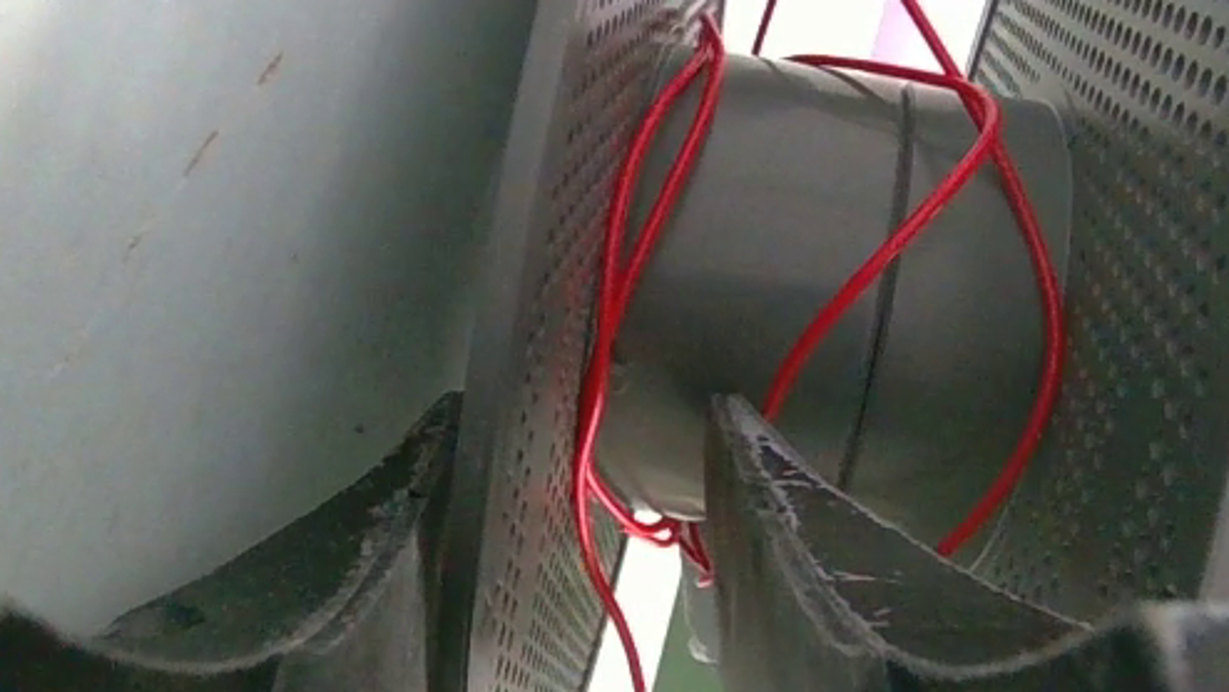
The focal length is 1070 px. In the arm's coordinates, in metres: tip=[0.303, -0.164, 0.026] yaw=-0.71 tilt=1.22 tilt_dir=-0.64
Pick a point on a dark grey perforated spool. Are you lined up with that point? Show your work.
Dark grey perforated spool: pixel (493, 618)
Spot straight below the gripper: (596, 421)
Error right in the image: about -0.034 m
Error up in the image: about 0.006 m (measured in the arm's xy plane; from this camera angle, the point appears below the landing spot)
Image right, in the arm's axes = (cos(yaw), sin(yaw)) = (cos(-0.71), sin(-0.71)) = (0.758, -0.652)
Image up, in the arm's axes = (-sin(yaw), cos(yaw)) = (0.652, 0.758)
Move = error right * image right + error up * image up = -0.034 * (0.758, -0.652) + 0.006 * (0.652, 0.758) = (-0.022, 0.027) m
Target = tip + move = (0.303, -0.164) + (-0.022, 0.027) = (0.281, -0.137) m
Length of the move = sqrt((-0.022)^2 + 0.027^2) = 0.035 m
Lined up (within 0.02 m)? 0.035 >= 0.02, so no
